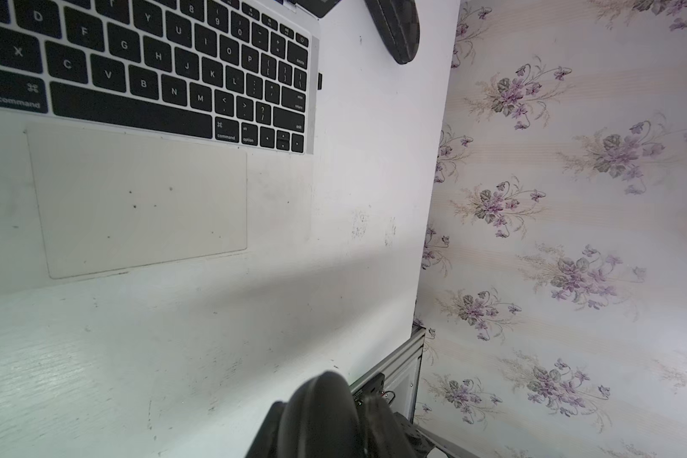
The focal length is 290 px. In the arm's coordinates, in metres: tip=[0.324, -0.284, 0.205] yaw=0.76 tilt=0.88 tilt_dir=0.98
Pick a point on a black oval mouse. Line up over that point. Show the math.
Black oval mouse: at (322, 422)
Where the gripper would land: (333, 412)
Error right in the image: about -0.012 m
Error up in the image: about 0.010 m, after correcting for the viewing angle (in raw pixels, the point is below the landing spot)
Image right, in the arm's axes = (cos(yaw), sin(yaw)) = (cos(0.76), sin(0.76)) = (0.725, 0.689)
Image up, in the arm's axes = (-sin(yaw), cos(yaw)) = (-0.689, 0.725)
Move = error right * image right + error up * image up = -0.012 * (0.725, 0.689) + 0.010 * (-0.689, 0.725) = (-0.016, -0.001) m
Target = tip + move = (0.324, -0.284) + (-0.016, -0.001) = (0.308, -0.285) m
Distance to move = sqrt((-0.016)^2 + (-0.001)^2) = 0.016 m
Lined up before the move (within 0.02 m)? 0.016 < 0.02, so yes
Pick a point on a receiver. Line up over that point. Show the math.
Receiver: at (319, 81)
Where the gripper would land: (333, 412)
Error right in the image: about 0.198 m, after correcting for the viewing angle (in raw pixels, the point is left of the landing spot)
Error up in the image: about 0.149 m
Image right, in the arm's axes = (cos(yaw), sin(yaw)) = (cos(0.76), sin(0.76)) = (0.725, 0.689)
Image up, in the arm's axes = (-sin(yaw), cos(yaw)) = (-0.689, 0.725)
Move = error right * image right + error up * image up = 0.198 * (0.725, 0.689) + 0.149 * (-0.689, 0.725) = (0.041, 0.244) m
Target = tip + move = (0.324, -0.284) + (0.041, 0.244) = (0.365, -0.040) m
Distance to move = sqrt(0.041^2 + 0.244^2) = 0.247 m
Lined up before the move (within 0.02 m)? 0.247 >= 0.02, so no
